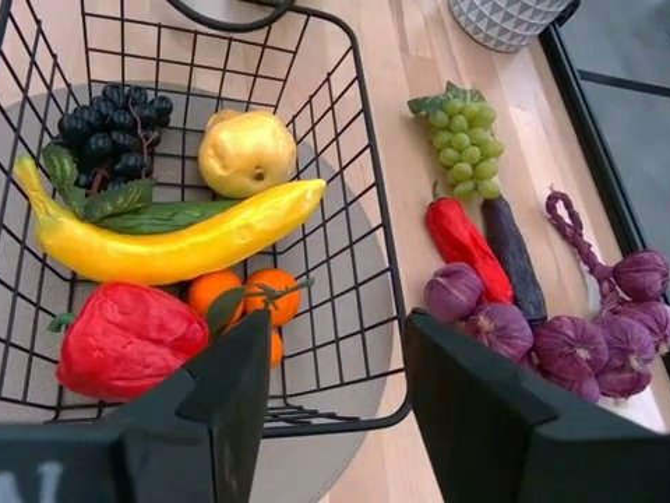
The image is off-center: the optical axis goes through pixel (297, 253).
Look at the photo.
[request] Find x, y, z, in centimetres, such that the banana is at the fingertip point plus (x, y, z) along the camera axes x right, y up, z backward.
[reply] [-8.2, 2.6, -17.0]
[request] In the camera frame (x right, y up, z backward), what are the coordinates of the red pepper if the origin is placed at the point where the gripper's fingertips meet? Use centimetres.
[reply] [-10.3, -3.2, -14.2]
